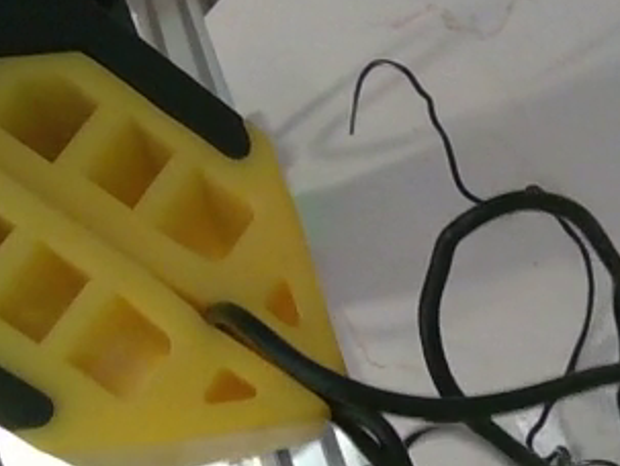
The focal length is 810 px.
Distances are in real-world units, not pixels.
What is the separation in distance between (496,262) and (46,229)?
0.879ft

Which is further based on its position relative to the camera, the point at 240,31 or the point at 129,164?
the point at 240,31

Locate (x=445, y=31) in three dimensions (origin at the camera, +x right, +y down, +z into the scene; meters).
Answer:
(0.069, -0.102, 0.406)

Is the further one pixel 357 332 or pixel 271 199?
pixel 357 332

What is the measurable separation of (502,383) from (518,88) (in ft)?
0.440

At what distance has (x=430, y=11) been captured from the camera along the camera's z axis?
0.417 m

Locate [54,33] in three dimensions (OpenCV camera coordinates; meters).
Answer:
(-0.033, -0.026, 0.107)

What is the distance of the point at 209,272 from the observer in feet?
0.349

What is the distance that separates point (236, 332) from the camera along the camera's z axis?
0.342 feet

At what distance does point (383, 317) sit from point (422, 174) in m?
0.072

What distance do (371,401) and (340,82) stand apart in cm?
36.1

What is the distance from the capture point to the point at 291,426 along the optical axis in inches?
4.19

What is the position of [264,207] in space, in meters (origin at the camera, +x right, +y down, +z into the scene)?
(-0.006, -0.003, 0.111)

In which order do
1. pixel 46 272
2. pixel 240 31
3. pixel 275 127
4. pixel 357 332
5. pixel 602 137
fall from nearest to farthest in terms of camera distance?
pixel 46 272 < pixel 602 137 < pixel 357 332 < pixel 275 127 < pixel 240 31

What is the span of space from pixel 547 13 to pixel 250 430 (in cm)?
31.1

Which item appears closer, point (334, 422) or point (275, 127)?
point (334, 422)

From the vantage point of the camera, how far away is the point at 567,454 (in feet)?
0.961

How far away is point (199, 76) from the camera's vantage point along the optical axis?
553 millimetres

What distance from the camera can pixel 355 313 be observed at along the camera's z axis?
39.2cm

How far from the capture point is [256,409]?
0.343 feet

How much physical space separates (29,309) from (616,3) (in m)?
0.309

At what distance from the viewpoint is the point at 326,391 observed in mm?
105

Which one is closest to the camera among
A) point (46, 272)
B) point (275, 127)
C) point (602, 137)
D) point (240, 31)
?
point (46, 272)
